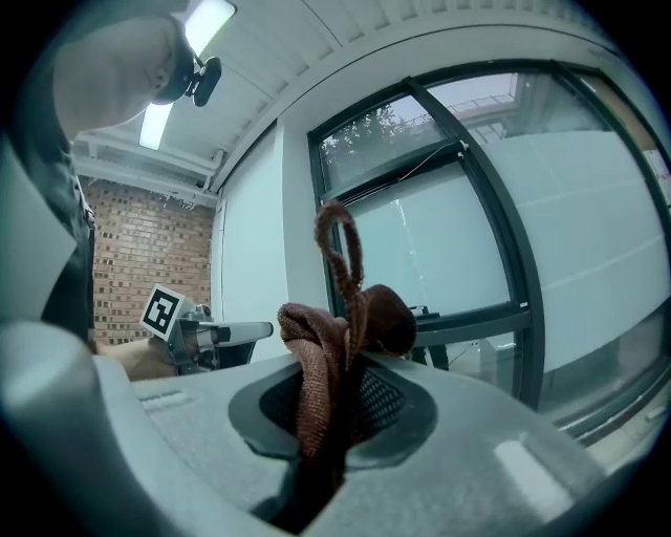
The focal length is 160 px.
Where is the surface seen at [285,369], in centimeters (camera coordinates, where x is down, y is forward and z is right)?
(5.0, 7.0, -2.6)

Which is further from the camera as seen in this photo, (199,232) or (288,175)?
(199,232)

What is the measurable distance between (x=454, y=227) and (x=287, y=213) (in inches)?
32.29

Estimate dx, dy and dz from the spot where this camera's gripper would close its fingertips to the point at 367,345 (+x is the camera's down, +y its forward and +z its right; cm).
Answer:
(-0.6, -1.4, 2.6)

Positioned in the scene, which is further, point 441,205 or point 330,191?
point 330,191

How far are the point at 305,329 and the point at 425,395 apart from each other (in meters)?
0.067

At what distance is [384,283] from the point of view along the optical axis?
2.652ft

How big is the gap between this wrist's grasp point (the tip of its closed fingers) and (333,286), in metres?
0.779

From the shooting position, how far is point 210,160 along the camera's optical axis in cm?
118.8

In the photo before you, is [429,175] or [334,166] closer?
[429,175]

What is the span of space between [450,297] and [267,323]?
743mm

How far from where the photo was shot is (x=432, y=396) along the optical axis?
0.146 feet

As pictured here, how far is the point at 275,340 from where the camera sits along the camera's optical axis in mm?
683

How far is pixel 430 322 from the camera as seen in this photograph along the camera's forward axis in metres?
0.607

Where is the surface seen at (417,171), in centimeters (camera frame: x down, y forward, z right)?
(-53.1, 71.6, 43.3)

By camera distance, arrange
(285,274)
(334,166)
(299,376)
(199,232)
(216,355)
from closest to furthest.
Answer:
(299,376), (216,355), (285,274), (334,166), (199,232)

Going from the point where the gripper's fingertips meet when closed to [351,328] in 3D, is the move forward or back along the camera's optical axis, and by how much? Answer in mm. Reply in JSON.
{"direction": "back", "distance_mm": 23}

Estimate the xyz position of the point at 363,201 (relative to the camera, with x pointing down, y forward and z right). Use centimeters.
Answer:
(-41.6, 91.2, 16.0)

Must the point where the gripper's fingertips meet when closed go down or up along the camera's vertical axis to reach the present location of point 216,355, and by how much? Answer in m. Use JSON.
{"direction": "down", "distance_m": 0.077}

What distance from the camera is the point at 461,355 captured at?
61.0 cm

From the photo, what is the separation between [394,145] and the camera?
79.0cm

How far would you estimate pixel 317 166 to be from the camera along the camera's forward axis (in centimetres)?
101.3

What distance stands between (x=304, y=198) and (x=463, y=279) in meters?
0.948

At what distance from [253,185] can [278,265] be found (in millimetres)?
766

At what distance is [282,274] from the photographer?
68.5 centimetres

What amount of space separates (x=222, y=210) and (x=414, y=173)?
1699 mm

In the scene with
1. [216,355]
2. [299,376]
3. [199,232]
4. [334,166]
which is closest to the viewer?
[299,376]
